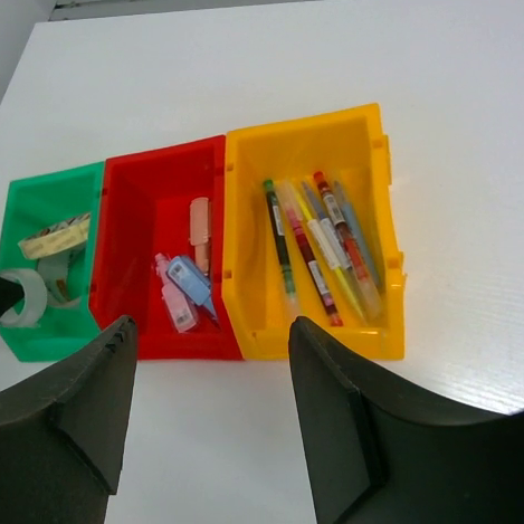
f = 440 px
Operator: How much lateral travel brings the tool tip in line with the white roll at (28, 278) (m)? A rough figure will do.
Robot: 0.16 m to the left
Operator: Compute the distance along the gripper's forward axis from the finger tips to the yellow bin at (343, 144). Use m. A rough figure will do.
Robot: 0.22 m
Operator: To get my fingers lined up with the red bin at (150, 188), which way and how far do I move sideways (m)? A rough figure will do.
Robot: 0.06 m to the left
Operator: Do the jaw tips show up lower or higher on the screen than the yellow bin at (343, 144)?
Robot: Lower
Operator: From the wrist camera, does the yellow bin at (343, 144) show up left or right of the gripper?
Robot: Right
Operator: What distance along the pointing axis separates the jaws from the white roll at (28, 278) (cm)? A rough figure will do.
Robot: 16 cm
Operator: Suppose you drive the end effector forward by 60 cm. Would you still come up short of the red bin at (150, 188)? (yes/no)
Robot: No
